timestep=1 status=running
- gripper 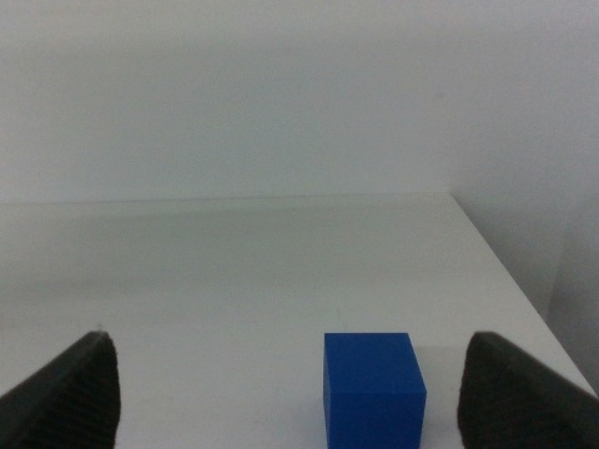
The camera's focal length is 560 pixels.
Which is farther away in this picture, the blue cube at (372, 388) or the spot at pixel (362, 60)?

Between the spot at pixel (362, 60) and the blue cube at (372, 388), the one that lies farther from the camera is the spot at pixel (362, 60).

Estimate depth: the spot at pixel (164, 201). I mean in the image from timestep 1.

The distance between the camera and the spot at pixel (164, 201) comes out to 25.2 inches.

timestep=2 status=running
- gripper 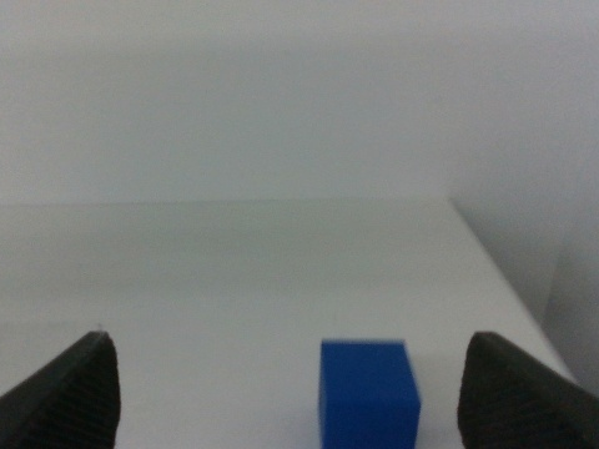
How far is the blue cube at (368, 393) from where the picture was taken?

In camera coordinates, the blue cube at (368, 393) has a depth of 11.9 inches.

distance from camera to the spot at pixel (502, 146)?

The spot at pixel (502, 146) lies at roughly 25.2 inches from the camera.

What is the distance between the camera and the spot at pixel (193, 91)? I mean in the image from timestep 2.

The distance between the camera and the spot at pixel (193, 91) comes out to 23.1 inches.

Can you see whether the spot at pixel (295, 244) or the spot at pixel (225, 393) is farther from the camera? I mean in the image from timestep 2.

Comparing the spot at pixel (225, 393) and the spot at pixel (295, 244), the more distant object is the spot at pixel (295, 244).

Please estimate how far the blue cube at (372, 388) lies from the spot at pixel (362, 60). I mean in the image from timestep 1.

From the blue cube at (372, 388) to the spot at pixel (362, 60) it is 15.1 inches.

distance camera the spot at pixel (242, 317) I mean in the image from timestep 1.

From the lens, the spot at pixel (242, 317) is about 17.4 inches away.

